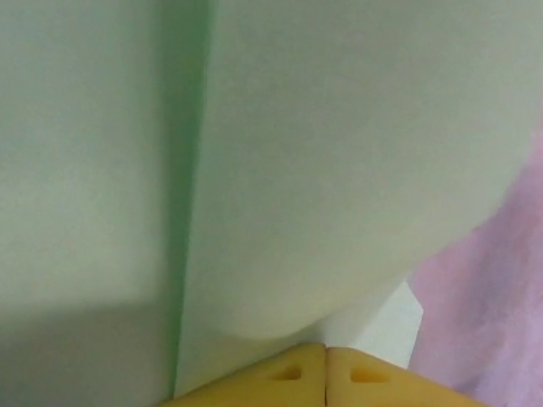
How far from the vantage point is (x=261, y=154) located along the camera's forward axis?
71 mm

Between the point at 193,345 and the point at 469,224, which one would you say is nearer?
the point at 193,345

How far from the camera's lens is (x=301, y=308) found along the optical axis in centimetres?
8.8

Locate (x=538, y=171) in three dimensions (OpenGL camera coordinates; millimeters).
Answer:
(77, 9, -156)

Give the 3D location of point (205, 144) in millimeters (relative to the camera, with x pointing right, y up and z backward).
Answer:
(-7, 7, -66)

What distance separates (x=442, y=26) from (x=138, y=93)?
0.182 feet

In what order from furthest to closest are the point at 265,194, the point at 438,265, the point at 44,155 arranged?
the point at 438,265
the point at 265,194
the point at 44,155

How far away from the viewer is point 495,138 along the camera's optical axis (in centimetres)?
12.2

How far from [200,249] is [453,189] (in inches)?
2.51

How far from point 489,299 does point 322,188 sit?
0.097 meters

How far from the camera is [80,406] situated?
66 millimetres

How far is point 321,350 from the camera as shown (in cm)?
8.9

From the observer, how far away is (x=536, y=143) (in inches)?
5.81

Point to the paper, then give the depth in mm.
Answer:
(374, 81), 82 mm

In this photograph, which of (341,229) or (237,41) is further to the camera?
(341,229)

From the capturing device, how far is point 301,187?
7.9 cm

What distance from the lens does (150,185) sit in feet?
0.207
